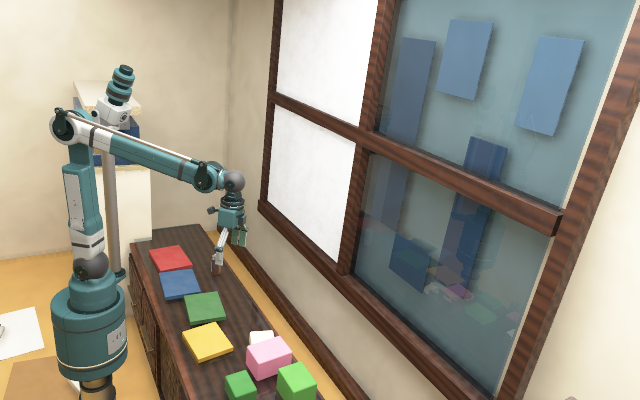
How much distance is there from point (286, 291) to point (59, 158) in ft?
7.223

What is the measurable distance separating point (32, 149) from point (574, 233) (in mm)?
3827

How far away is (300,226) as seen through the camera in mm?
3016

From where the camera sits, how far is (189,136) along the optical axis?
163.35 inches

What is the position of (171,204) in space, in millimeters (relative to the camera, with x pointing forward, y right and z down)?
(4317, -1471, 45)

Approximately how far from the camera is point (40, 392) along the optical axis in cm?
254.5

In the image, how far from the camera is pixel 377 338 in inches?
100.98

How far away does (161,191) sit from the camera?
4.214 meters

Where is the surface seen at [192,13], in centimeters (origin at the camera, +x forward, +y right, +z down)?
(375.1, -109.8, -160.6)

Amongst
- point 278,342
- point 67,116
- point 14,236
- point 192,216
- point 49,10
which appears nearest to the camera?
point 67,116

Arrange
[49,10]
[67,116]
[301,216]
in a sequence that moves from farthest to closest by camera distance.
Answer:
[49,10]
[301,216]
[67,116]

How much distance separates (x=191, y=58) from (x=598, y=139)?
342.7 centimetres

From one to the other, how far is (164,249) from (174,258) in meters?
0.139

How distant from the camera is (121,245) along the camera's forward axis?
300.9 cm

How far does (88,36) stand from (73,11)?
0.635 feet

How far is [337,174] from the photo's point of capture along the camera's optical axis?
2.561m

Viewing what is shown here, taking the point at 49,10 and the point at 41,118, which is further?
the point at 41,118

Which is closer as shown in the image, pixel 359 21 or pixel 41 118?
pixel 359 21

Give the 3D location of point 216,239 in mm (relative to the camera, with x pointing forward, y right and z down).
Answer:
(4504, -1070, 408)

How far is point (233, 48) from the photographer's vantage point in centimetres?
399.3

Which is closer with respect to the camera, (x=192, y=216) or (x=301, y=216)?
(x=301, y=216)

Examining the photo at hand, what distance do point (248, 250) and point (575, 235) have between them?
10.451ft

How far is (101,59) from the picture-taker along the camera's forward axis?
139.05 inches
